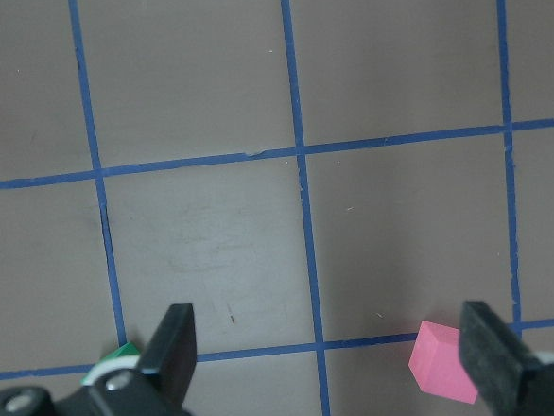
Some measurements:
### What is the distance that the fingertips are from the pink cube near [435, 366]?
The gap from the gripper tips to the pink cube near [435, 366] is around 36.7 centimeters.

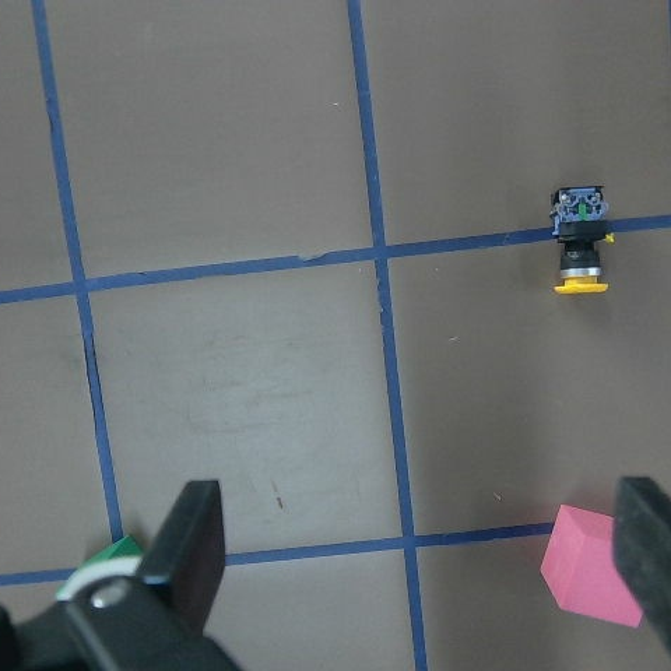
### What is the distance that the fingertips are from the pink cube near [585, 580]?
The gap from the gripper tips to the pink cube near [585, 580] is around 36.9 centimeters.

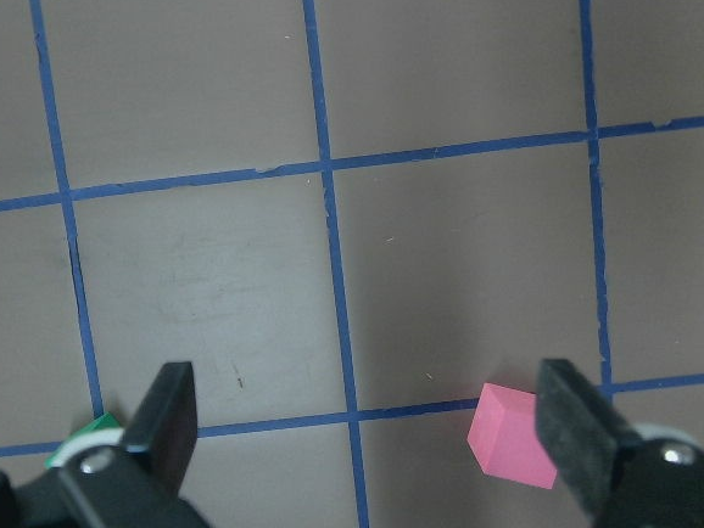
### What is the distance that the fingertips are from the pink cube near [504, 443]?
The gap from the gripper tips to the pink cube near [504, 443] is around 36.7 centimeters.

